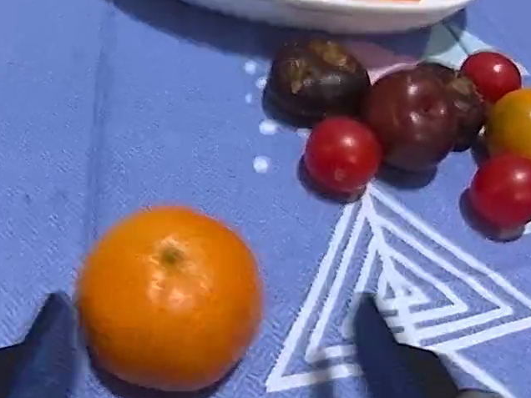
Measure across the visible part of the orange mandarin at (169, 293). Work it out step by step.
Physical size: about 4.5 cm
Endpoints: (169, 206), (169, 390)
Apparent size = 390 - 206 = 184 px
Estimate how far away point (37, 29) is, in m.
0.236
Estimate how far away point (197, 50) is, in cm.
23.4
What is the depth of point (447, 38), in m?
0.272
